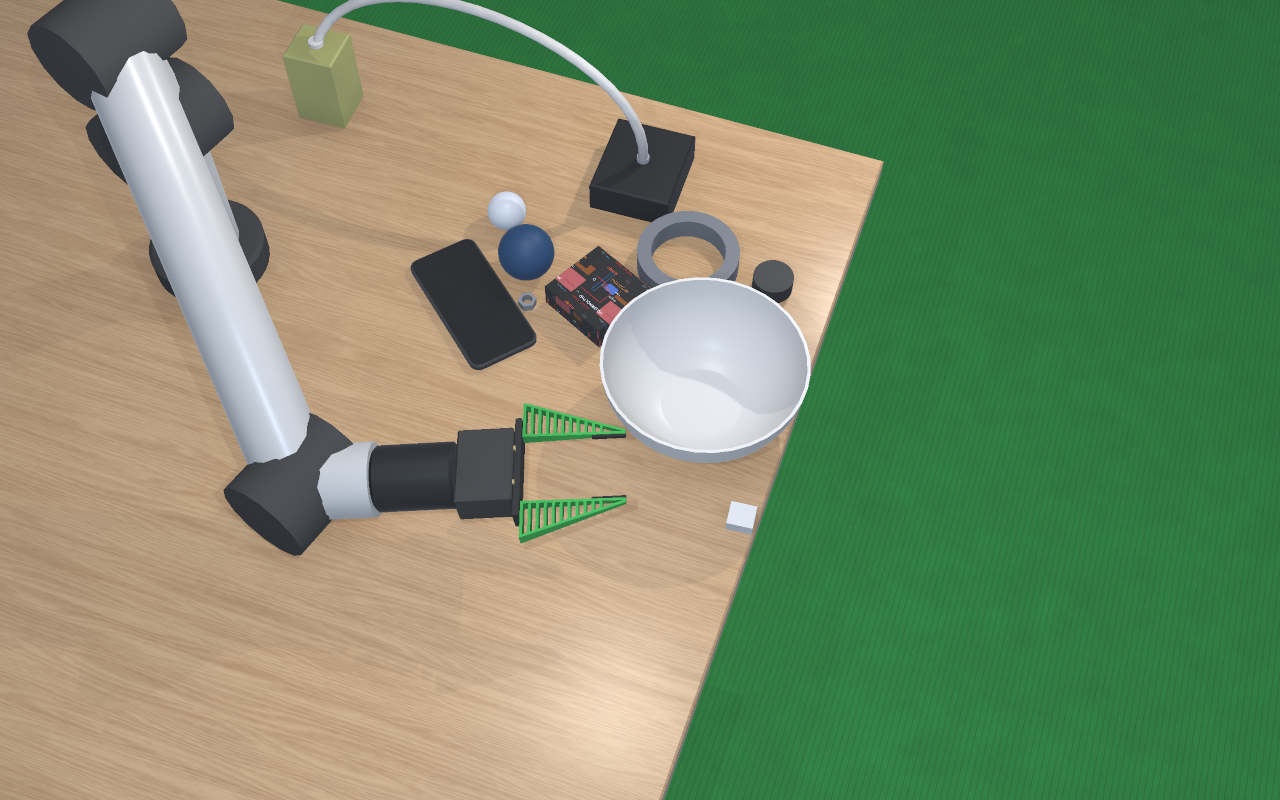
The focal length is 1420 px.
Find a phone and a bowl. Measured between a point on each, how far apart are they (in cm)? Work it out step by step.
Phone: pixel (473, 304), depth: about 142.1 cm
Bowl: pixel (704, 369), depth: about 138.7 cm
Offset across the image: about 23.9 cm
Depth offset = 142.1 - 138.7 = 3.4 cm
Straight-line distance = sqrt(offset across the image^2 + depth offset^2) = sqrt(23.9^2 + 3.4^2) = 24.1 cm
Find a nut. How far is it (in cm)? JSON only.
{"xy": [529, 305], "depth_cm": 142.1}
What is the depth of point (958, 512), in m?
2.32
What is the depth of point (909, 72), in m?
2.85
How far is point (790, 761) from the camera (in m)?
2.10
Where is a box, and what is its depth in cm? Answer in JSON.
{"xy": [593, 293], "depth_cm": 140.5}
